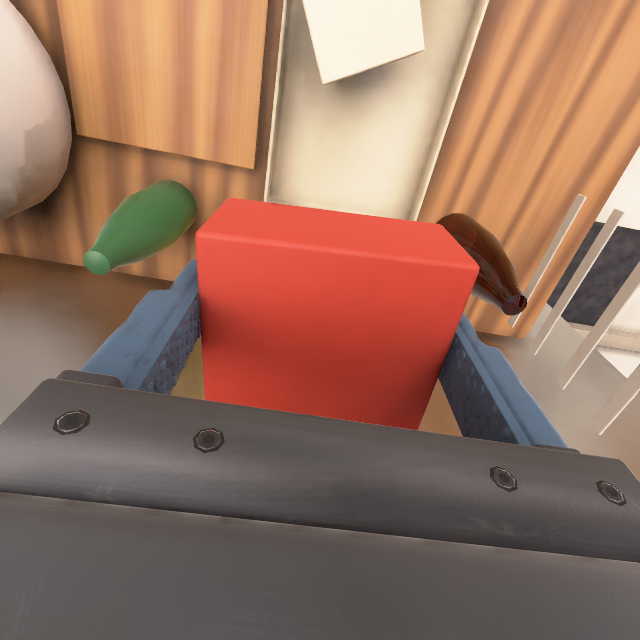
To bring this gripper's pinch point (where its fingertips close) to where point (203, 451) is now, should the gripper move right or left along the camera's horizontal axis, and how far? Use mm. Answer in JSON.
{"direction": "left", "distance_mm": 21}

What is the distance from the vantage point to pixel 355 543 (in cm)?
4.8

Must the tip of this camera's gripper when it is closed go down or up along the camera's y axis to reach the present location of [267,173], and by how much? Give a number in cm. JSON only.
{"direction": "up", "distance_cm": 17.2}

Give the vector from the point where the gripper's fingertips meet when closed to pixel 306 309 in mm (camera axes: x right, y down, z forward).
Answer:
(-7, 4, -30)

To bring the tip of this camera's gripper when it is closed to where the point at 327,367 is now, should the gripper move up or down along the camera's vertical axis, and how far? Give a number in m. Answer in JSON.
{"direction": "down", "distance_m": 0.025}

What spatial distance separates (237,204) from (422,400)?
0.344 feet

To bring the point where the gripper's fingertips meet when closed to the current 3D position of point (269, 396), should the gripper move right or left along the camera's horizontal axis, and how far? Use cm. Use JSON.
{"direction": "left", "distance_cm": 2.3}

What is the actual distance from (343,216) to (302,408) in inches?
3.08

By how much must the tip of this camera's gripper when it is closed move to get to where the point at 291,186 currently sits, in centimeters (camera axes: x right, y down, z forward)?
(-4.1, -17.1, 33.2)

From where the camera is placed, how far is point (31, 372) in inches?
14.94

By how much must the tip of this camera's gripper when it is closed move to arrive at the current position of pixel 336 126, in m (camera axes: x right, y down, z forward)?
(0.018, -0.231, 0.294)

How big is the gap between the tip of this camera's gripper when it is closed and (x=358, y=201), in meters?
0.379

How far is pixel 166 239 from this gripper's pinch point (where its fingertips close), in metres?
0.332

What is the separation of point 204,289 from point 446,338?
0.085 metres

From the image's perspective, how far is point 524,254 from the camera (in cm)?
54.0

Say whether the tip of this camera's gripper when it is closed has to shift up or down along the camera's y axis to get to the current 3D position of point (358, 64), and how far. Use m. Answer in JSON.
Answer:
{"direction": "up", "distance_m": 0.236}

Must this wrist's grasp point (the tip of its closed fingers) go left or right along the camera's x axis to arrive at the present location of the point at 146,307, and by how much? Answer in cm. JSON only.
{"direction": "left", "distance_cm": 5.3}

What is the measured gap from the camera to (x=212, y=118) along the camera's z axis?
0.437m

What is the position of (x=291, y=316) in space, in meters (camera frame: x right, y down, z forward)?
(-0.010, -0.001, 0.124)

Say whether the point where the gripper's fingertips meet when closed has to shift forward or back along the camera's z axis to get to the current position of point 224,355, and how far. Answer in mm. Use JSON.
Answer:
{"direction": "back", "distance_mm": 20}
